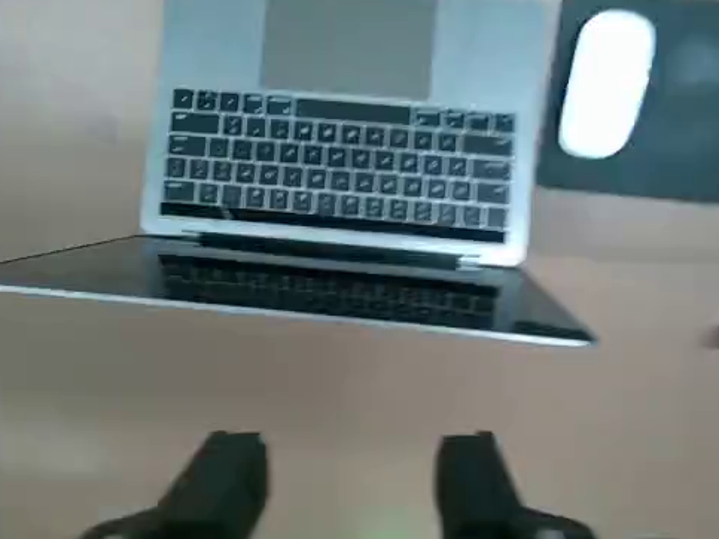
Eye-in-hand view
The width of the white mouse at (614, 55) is 6 centimeters.
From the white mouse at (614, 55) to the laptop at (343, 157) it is 23 centimeters.
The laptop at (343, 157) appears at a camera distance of 45 centimeters.
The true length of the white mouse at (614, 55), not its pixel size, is 12 centimeters.
